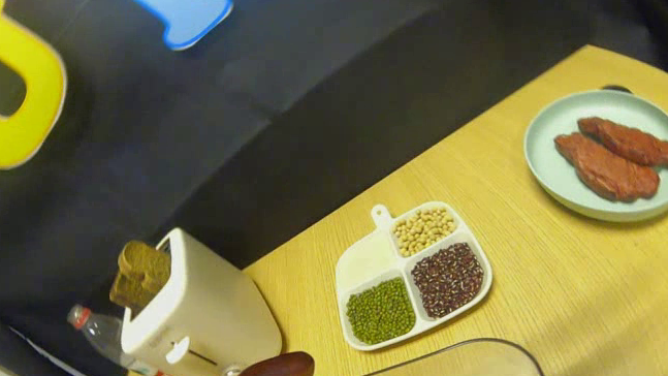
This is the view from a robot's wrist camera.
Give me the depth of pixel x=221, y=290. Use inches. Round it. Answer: Around 13 in.
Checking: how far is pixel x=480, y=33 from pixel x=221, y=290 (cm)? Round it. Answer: Roughly 54 cm.
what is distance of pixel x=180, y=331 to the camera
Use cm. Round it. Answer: Roughly 27 cm.
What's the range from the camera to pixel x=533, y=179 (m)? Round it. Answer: Estimated at 0.32 m.
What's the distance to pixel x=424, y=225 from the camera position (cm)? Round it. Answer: Around 37 cm.
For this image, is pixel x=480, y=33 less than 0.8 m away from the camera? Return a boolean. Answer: True
